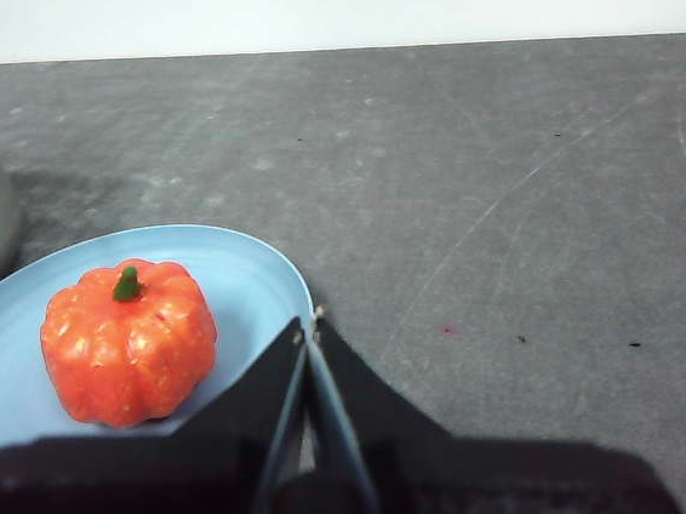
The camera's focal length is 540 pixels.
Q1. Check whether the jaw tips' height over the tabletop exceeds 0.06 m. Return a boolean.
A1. true

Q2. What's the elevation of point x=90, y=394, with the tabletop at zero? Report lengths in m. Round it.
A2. 0.04

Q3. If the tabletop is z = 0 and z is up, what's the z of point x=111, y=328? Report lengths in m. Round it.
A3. 0.06

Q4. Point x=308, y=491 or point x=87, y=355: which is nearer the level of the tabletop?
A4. point x=87, y=355

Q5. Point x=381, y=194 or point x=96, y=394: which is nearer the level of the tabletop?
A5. point x=381, y=194

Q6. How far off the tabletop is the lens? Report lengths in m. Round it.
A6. 0.21

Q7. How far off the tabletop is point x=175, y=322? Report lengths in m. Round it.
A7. 0.05

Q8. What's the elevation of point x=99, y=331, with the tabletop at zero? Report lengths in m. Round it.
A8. 0.06

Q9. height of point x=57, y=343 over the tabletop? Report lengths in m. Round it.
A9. 0.05

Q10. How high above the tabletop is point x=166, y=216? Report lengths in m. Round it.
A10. 0.00

